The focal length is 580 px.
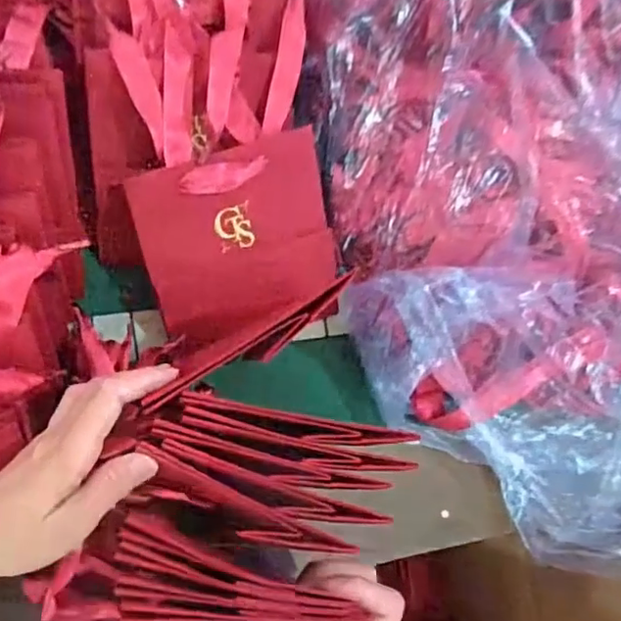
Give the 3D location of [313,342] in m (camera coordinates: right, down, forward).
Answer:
(-0.001, 0.031, 0.491)

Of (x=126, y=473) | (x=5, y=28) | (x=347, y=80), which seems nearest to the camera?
(x=126, y=473)

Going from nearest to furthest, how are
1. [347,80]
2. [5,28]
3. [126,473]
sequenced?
[126,473] < [5,28] < [347,80]

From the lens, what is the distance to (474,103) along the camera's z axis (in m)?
0.462

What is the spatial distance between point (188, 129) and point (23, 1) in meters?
0.128

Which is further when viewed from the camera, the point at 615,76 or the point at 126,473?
the point at 615,76

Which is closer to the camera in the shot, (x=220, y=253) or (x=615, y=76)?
(x=220, y=253)

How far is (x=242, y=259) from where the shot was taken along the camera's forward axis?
0.448 metres

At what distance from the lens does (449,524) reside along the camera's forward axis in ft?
1.697

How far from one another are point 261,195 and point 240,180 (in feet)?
0.061

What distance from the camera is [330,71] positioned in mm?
466

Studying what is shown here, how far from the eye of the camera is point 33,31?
392mm

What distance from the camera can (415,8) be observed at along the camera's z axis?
44.7 centimetres

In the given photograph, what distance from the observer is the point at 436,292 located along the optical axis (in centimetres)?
41.1

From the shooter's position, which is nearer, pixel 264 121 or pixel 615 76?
pixel 264 121

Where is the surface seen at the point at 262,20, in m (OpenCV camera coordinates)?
(-0.040, -0.189, 0.452)

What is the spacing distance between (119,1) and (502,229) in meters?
0.289

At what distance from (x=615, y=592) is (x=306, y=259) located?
2.139 ft

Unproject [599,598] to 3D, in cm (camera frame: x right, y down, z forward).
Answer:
(38.4, 39.4, 78.9)

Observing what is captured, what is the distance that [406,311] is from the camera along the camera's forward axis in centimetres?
41.1

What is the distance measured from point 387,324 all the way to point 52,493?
270 millimetres

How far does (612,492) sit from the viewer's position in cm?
48.2

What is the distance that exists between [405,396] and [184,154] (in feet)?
0.767
